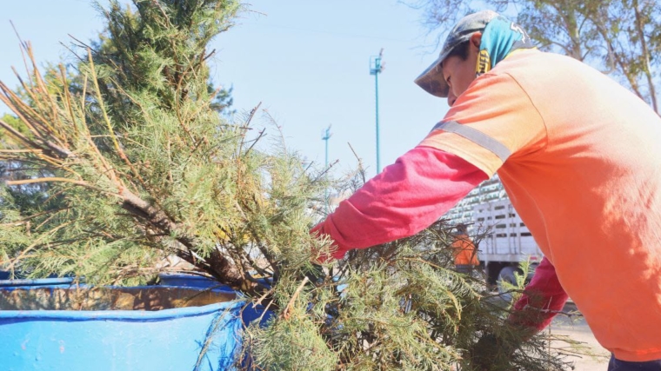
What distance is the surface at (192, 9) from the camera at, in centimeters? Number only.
228.2
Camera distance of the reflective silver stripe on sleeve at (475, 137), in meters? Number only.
1.507
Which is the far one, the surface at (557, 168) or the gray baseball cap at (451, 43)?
gray baseball cap at (451, 43)
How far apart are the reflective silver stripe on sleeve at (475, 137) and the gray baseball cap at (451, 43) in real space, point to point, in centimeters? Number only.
46.2
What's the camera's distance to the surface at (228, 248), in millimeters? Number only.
1834
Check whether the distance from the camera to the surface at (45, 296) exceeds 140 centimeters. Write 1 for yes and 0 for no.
1
